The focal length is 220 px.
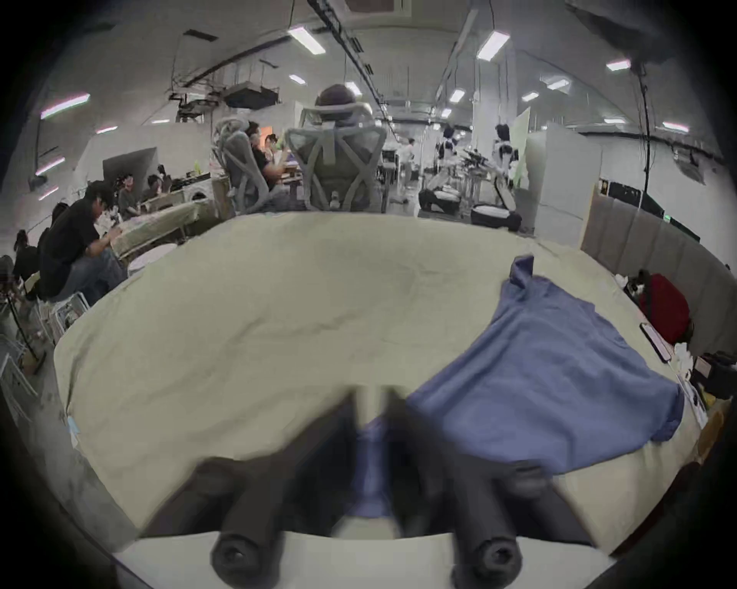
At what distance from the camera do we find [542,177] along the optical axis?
2.07 m

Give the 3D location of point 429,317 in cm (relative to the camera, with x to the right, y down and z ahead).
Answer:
(9.7, 3.6, 34.4)

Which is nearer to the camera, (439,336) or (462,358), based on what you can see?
(462,358)

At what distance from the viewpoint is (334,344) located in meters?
0.29

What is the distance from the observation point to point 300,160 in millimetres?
998

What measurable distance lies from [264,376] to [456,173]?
404.7 cm

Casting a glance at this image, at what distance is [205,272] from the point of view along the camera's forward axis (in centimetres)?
46.9

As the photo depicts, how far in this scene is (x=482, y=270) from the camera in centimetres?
50.6

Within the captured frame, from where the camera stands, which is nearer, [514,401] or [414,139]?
[514,401]

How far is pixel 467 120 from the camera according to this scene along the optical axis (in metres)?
4.95

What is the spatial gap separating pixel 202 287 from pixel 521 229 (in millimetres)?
3789

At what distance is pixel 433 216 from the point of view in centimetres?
318.9

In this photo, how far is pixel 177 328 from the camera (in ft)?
0.94

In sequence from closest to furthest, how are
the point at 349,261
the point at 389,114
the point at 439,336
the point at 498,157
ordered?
the point at 439,336
the point at 349,261
the point at 498,157
the point at 389,114

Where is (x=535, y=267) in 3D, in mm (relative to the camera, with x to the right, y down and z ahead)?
(517, -85, 550)

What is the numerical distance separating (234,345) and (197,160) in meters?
7.22

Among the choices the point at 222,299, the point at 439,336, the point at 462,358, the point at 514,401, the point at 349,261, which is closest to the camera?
the point at 514,401

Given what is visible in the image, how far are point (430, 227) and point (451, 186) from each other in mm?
3375

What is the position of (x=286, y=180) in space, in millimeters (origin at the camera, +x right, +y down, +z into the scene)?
(-570, -792, 1300)

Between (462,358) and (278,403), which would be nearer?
(278,403)

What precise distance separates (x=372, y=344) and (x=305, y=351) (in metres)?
0.09

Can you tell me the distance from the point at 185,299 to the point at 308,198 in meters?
1.05

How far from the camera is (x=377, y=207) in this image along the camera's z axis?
4.089ft
